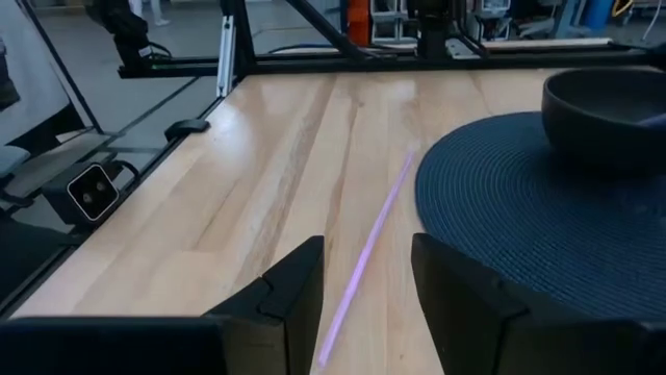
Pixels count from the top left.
### How much farther forward along the gripper's pointing direction is the thin pink straw than the fingertips?
11.6 cm.

### Please tell me how far I should go up or down in the gripper's own frame to center on the thin pink straw.
Down by 10.2 cm.

